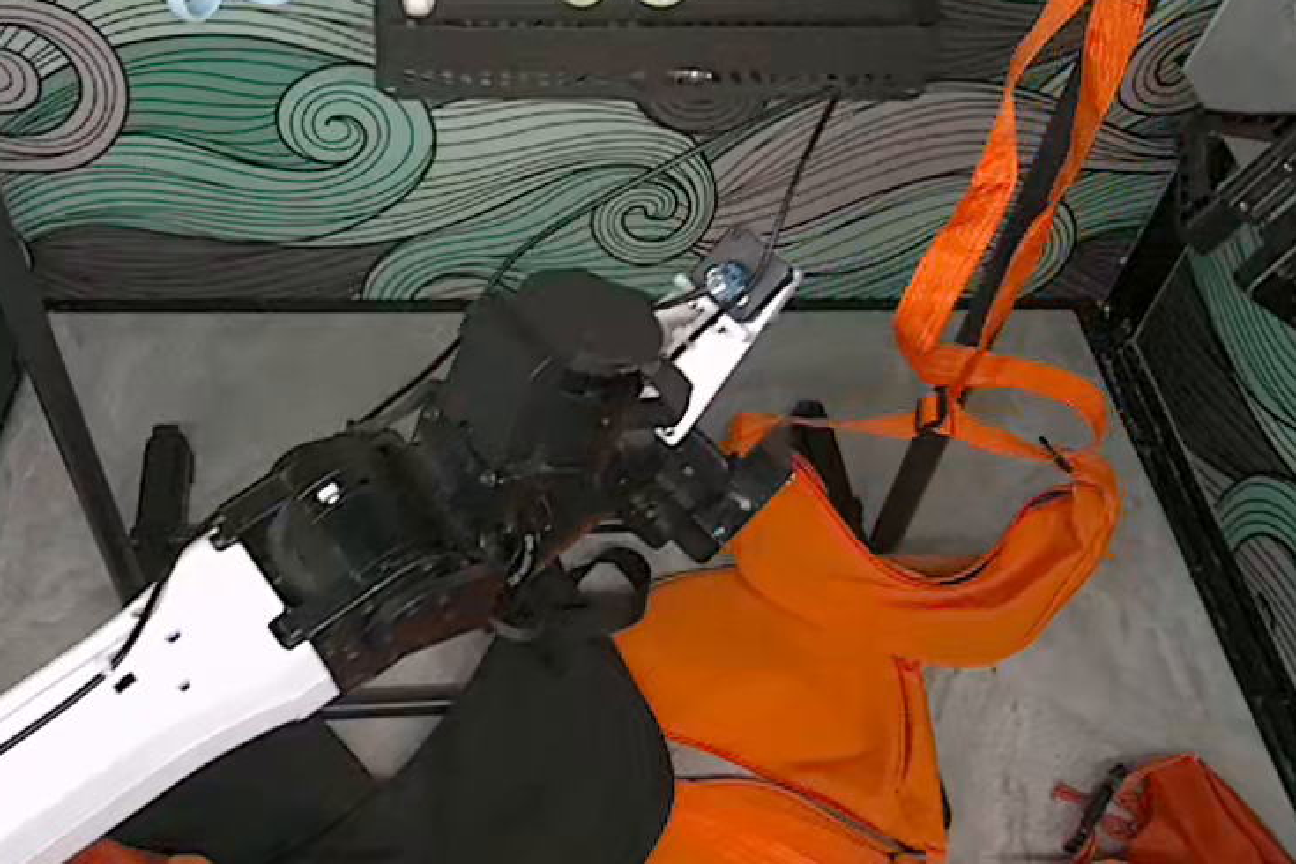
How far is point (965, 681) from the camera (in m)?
0.991
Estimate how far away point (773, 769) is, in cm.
92.8
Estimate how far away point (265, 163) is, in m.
1.172
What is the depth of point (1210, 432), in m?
1.158
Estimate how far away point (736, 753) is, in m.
0.932
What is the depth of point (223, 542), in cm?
45.9
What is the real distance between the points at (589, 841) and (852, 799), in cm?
18.4
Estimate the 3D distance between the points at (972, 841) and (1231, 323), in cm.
54.4
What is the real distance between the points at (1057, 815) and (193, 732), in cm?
72.9
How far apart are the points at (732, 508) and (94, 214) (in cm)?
81.1
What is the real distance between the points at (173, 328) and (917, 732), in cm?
75.5
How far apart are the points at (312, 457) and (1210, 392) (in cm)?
100.0
